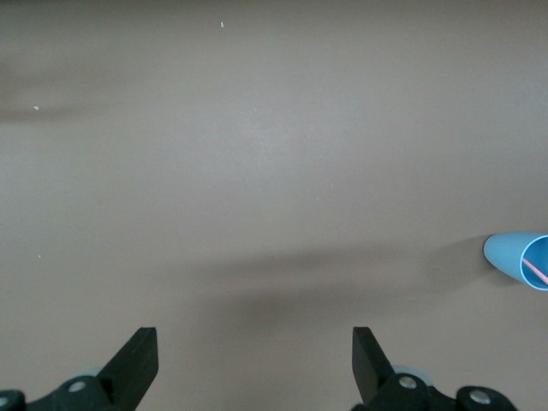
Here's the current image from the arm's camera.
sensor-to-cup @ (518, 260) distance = 46 centimeters
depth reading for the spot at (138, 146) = 54 centimeters
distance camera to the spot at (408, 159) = 54 centimeters
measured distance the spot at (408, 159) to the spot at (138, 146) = 44 centimeters
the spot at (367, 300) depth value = 57 centimeters
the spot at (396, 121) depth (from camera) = 53 centimeters
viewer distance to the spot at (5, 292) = 57 centimeters
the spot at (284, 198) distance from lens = 55 centimeters
